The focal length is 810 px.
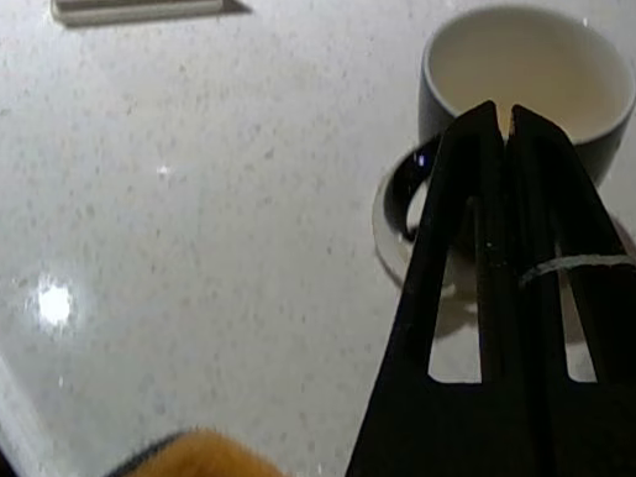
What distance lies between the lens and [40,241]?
39.9cm

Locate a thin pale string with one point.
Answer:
(577, 261)

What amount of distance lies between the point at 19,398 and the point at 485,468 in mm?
309

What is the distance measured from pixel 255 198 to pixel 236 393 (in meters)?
0.107

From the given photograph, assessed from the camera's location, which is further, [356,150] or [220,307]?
[356,150]

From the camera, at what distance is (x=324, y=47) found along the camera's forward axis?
0.486 metres

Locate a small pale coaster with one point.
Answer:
[388, 235]

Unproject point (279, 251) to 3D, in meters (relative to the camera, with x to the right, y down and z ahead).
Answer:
(-0.017, 0.005, 0.394)

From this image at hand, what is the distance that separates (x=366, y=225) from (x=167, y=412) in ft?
0.420

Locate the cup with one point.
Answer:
[526, 88]

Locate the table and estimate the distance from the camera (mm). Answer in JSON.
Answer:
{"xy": [198, 127], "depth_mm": 445}

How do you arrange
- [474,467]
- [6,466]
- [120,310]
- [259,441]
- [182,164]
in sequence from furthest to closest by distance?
[182,164]
[120,310]
[259,441]
[6,466]
[474,467]

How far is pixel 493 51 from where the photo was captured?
36.1 cm

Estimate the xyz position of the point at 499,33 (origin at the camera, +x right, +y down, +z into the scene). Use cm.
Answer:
(8.4, -9.4, 35.6)

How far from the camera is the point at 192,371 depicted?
355 millimetres

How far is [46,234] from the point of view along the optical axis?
402 millimetres

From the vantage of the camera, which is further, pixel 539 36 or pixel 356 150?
pixel 356 150

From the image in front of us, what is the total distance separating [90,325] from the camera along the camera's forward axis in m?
0.370

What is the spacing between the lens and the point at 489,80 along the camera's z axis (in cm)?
36.8

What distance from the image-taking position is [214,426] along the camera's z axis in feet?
1.116

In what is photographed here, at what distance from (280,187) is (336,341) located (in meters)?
0.095
